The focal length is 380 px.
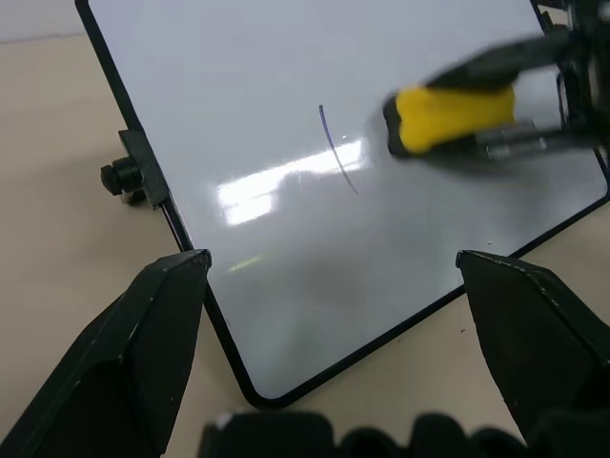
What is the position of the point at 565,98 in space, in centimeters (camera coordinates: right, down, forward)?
(12.0, -6.1, 17.1)

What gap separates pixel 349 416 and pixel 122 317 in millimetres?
132

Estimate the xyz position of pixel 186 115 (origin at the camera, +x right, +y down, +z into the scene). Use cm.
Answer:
(-5.1, -4.9, 16.2)

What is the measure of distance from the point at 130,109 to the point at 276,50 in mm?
75

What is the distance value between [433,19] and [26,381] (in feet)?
0.95

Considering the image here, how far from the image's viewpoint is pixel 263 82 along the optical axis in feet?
0.58

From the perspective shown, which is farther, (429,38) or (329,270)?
(429,38)

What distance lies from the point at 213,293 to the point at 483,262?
0.343 feet

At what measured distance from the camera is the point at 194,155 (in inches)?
6.32

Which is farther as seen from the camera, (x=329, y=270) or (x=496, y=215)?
(x=496, y=215)

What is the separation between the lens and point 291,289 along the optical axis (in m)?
0.17

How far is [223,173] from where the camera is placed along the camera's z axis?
164mm

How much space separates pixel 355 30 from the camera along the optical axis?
201mm

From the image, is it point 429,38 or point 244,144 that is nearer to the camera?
point 244,144

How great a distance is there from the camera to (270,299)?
164mm

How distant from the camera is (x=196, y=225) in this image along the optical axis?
157 mm

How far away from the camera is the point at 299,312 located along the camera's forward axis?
0.17m

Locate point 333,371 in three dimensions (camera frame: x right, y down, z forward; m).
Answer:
(0.013, 0.064, 0.171)

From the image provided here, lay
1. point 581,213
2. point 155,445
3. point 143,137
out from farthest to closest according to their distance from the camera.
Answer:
1. point 581,213
2. point 143,137
3. point 155,445

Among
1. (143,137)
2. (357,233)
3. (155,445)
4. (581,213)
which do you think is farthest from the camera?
(581,213)

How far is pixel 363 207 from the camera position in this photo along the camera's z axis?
18.7 centimetres

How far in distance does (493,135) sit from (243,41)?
127mm

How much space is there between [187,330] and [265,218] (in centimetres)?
8.7
